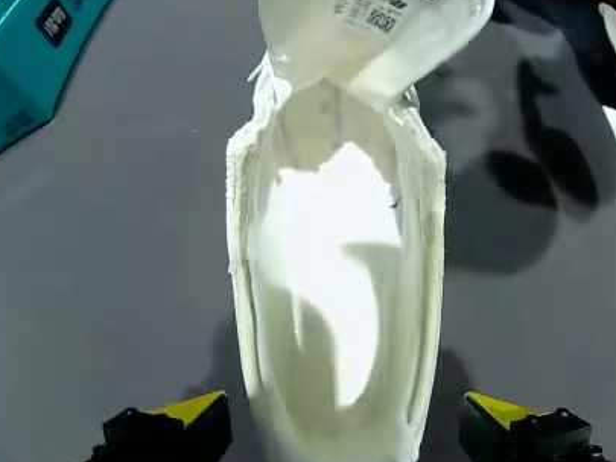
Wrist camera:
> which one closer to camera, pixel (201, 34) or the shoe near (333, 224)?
Looks like the shoe near (333, 224).
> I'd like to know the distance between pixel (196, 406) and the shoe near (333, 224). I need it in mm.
~141 millimeters
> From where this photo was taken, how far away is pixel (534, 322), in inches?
Looks like 7.1 inches.
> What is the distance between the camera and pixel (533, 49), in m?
0.251 meters, roughly.
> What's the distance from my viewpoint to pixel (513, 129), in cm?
That's 22.1 centimeters.
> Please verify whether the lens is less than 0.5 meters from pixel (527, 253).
yep
